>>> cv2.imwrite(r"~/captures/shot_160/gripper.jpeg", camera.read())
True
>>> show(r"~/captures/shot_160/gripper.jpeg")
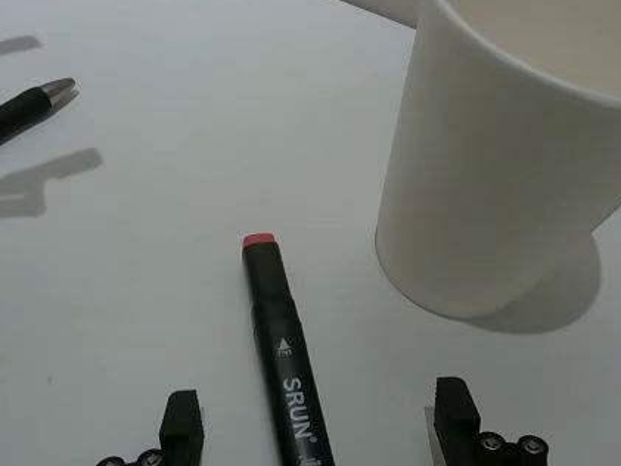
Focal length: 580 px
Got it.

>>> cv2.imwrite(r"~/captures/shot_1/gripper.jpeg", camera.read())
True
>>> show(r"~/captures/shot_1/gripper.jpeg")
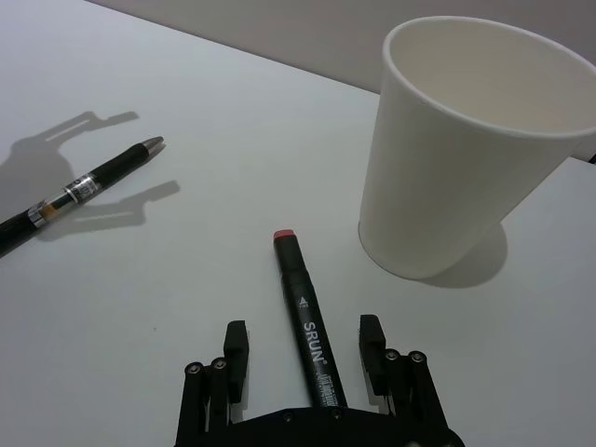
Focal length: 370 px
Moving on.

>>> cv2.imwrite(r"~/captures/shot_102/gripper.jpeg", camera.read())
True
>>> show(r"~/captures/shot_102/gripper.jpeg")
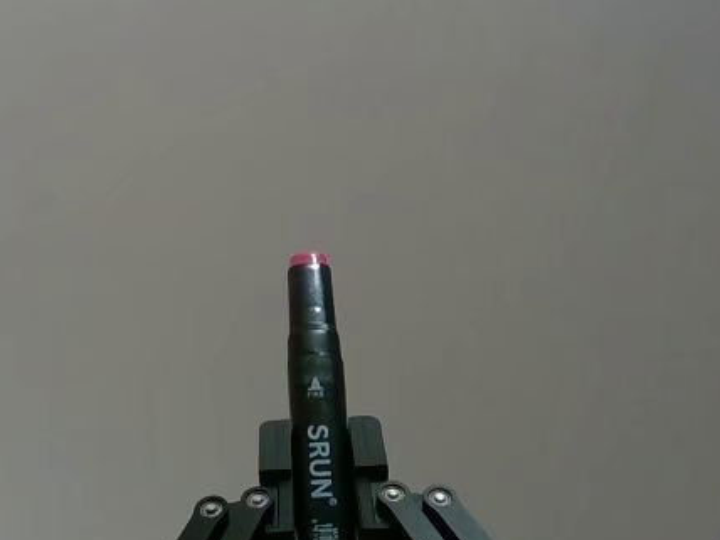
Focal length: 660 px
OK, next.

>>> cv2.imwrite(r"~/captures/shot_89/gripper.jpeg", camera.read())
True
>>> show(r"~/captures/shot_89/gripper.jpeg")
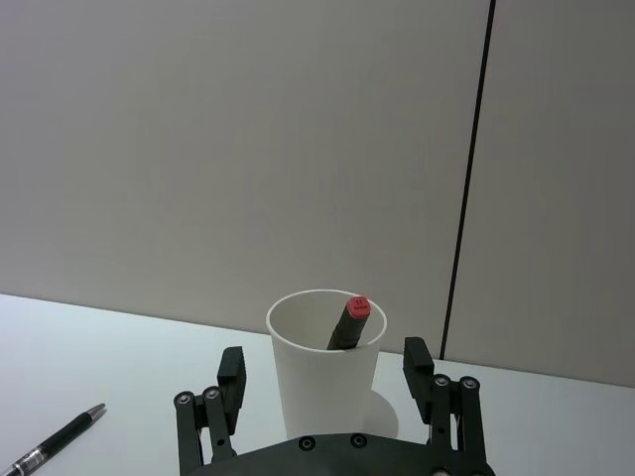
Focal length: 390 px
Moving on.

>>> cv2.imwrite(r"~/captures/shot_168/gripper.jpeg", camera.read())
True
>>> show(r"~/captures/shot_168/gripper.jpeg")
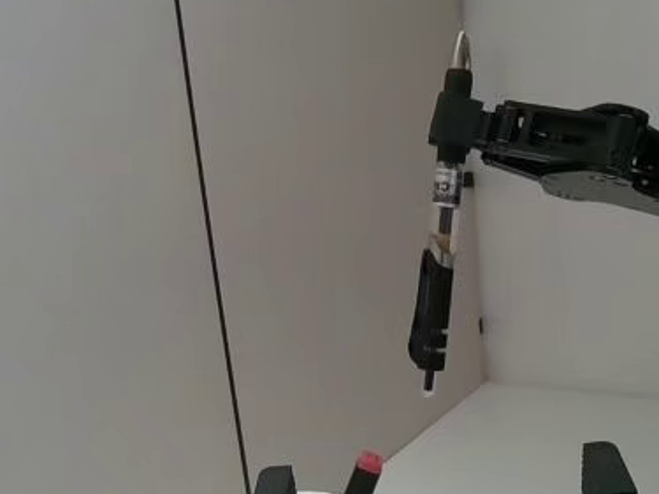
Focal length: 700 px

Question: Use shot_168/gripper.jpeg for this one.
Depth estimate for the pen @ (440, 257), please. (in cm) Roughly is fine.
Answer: 30

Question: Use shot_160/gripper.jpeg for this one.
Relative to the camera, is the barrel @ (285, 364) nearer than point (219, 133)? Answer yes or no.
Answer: Yes.

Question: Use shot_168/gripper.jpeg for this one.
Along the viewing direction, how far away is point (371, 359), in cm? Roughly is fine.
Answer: 66

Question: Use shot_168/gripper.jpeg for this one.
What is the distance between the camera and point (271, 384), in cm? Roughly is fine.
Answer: 55

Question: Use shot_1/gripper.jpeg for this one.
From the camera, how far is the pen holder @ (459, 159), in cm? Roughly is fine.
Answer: 13

